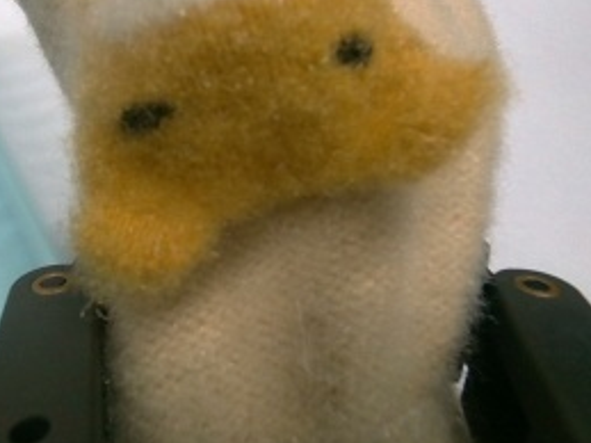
Prompt: Are the camera and the plush toy located at (x=288, y=227) less than 10 cm apart? Return a boolean.
Response: True

Prompt: Which would the camera see as farther away: the surface at (x=416, y=291) or the surface at (x=44, y=222)?
Response: The surface at (x=44, y=222).

Prompt: At what distance from the camera does the surface at (x=487, y=320) appear?
Response: 7.8 cm.

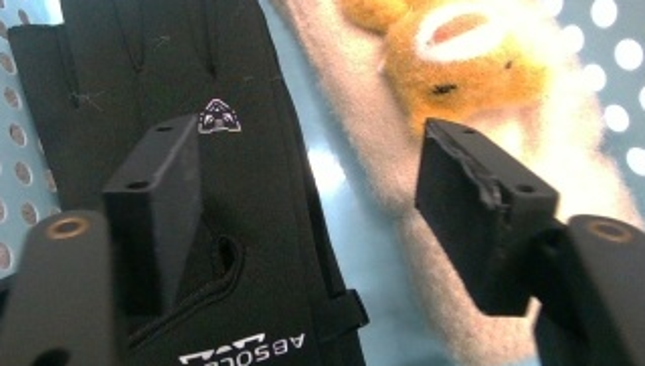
Prompt: Are the camera and the cream mitten located at (x=360, y=122) less than 30 cm apart? Return a boolean.
Response: True

Prompt: Which would the camera see as farther away: the surface at (x=449, y=191) or the surface at (x=474, y=19)?
Response: The surface at (x=474, y=19).

Prompt: At what distance from the camera does the surface at (x=330, y=15) appear?
Response: 16.0 cm.

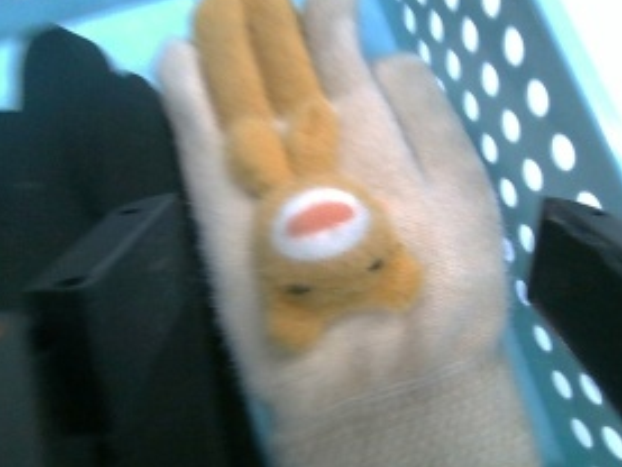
Prompt: Are the camera and the glove located at (x=353, y=250) less than 30 cm apart? Return a boolean.
Response: True

Prompt: Which would the camera see as farther away: the surface at (x=63, y=72) or the surface at (x=611, y=266)?
Response: The surface at (x=63, y=72).

Prompt: At what distance from the camera does the surface at (x=346, y=411) appear?
Response: 12.5 cm.

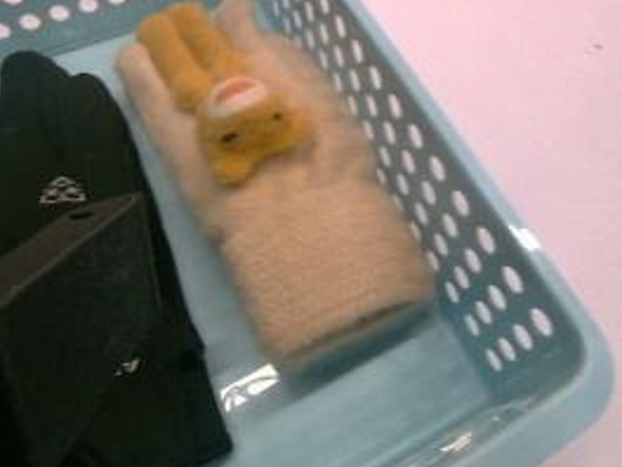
Prompt: Are the camera and the black glove located at (x=12, y=145) less than 9 cm apart? Return a boolean.
Response: False

Prompt: Which would the camera see as farther away: the surface at (x=491, y=435) or the surface at (x=248, y=41)?
Response: The surface at (x=248, y=41).

Prompt: At what distance from the camera does the beige knitted glove located at (x=295, y=215) appear?
Response: 19.0 cm.

